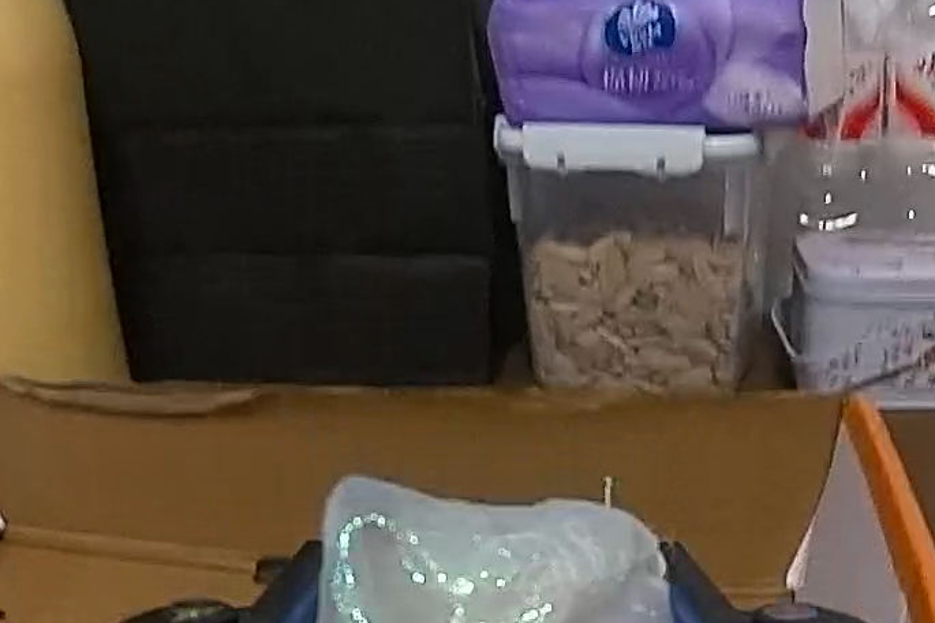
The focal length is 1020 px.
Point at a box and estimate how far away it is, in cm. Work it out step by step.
Pixel: (639, 223)
Opposite edges: (521, 252), (761, 261)
Size in pixels = sqrt((761 - 521)^2 + (261 - 252)^2) = 240 px
Physical size: about 10.6 cm
Depth = focal length * physical size / size in pixels = 1020 * 10.6 / 240 = 45.0 cm
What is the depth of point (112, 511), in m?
0.344
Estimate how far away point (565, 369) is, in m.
0.467
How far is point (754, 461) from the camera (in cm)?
29.2
